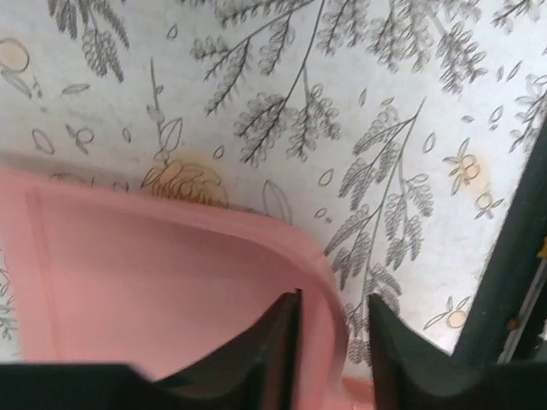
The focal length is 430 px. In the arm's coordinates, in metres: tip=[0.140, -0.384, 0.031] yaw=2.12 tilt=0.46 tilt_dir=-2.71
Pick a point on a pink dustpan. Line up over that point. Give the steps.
Pink dustpan: pixel (148, 274)
Spot straight below the gripper: (331, 281)
Offset right in the image ≈ -0.069 m
Offset up in the image ≈ 0.002 m
Image right, in the arm's axes = (cos(yaw), sin(yaw)) = (cos(2.12), sin(2.12)) = (-0.522, 0.853)
Image up, in the arm's axes = (-sin(yaw), cos(yaw)) = (-0.853, -0.522)
Move = offset right * image right + offset up * image up = -0.069 * (-0.522, 0.853) + 0.002 * (-0.853, -0.522) = (0.034, -0.060) m
Target = tip + move = (0.140, -0.384) + (0.034, -0.060) = (0.174, -0.444) m
Distance to move = sqrt(0.034^2 + (-0.060)^2) = 0.069 m
Lined up to begin with (within 0.02 m)? 0.069 >= 0.02, so no
